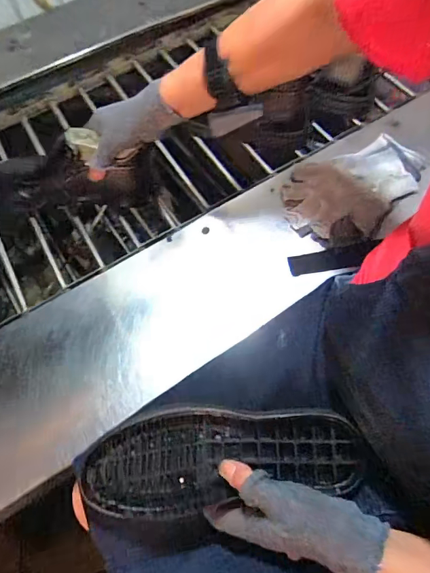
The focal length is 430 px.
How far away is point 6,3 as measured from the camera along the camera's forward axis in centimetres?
92.4

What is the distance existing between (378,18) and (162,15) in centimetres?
70.3

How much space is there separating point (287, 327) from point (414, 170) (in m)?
0.337

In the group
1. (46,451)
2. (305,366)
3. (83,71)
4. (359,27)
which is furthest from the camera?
(83,71)

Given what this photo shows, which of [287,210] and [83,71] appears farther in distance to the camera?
[83,71]

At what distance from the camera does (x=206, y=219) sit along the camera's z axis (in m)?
0.668

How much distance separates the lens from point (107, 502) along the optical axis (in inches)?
17.43

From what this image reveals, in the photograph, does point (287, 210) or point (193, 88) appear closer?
point (193, 88)

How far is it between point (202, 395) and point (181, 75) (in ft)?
1.284

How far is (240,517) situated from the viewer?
16.78 inches

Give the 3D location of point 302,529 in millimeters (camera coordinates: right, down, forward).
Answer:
(77, 215, 377)

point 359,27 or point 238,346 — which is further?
point 238,346

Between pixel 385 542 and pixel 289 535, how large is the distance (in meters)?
0.081

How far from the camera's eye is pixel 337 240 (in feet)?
2.008

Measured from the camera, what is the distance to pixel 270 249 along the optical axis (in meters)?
0.647

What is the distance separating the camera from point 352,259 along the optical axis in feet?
1.985

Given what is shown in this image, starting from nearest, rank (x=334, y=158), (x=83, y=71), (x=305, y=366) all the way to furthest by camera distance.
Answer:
(x=305, y=366), (x=334, y=158), (x=83, y=71)

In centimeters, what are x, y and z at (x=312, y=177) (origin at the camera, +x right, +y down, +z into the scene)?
(14.8, -16.5, 65.6)

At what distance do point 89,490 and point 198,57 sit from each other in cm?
50.9

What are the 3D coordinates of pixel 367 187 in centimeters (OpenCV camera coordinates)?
(22.7, -14.8, 64.3)

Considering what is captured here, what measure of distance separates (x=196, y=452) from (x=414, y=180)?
1.631ft

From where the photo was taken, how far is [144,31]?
0.892m

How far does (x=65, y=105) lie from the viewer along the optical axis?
0.899m
